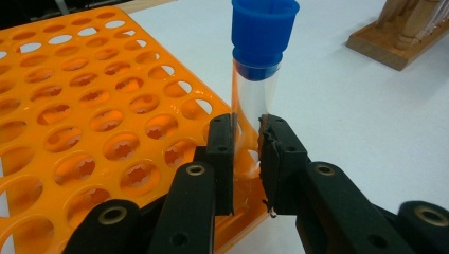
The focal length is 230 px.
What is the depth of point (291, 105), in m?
0.208
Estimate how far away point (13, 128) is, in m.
0.125
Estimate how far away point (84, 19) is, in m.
0.212
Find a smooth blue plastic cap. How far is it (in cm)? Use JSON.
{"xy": [263, 18], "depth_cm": 4.7}
